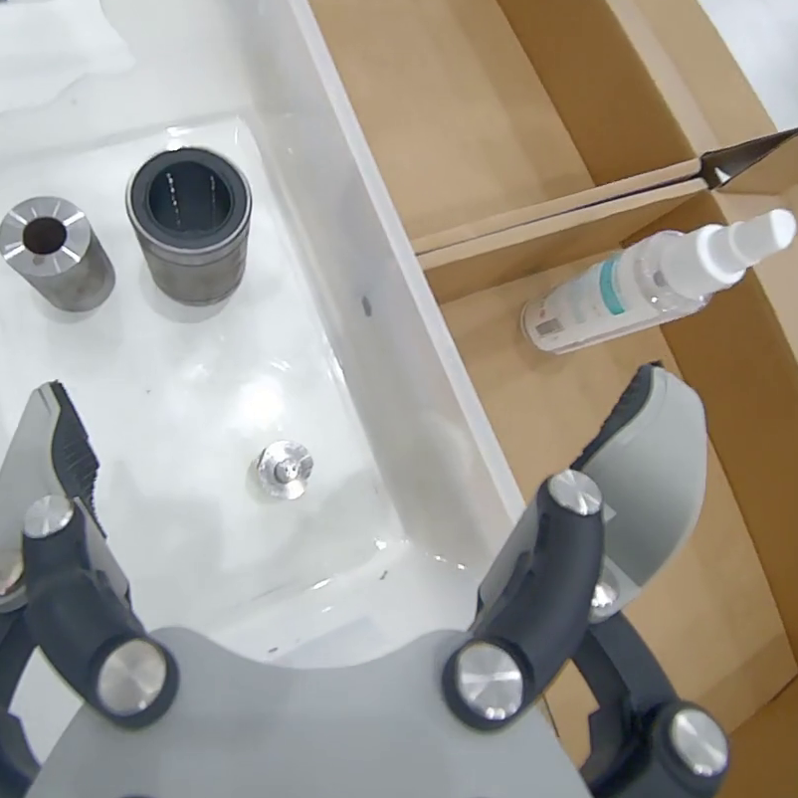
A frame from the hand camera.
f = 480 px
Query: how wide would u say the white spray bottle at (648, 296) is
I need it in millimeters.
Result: 39 millimeters.
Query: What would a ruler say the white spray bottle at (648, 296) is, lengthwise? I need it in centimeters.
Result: 13.8 centimeters.
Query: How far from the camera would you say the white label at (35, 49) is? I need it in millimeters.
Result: 202 millimeters.
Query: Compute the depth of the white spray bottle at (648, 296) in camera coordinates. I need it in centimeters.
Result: 20.6 centimeters.
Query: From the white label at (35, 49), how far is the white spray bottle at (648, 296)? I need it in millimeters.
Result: 294 millimeters.
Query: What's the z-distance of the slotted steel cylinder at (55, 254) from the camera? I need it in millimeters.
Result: 202 millimeters.
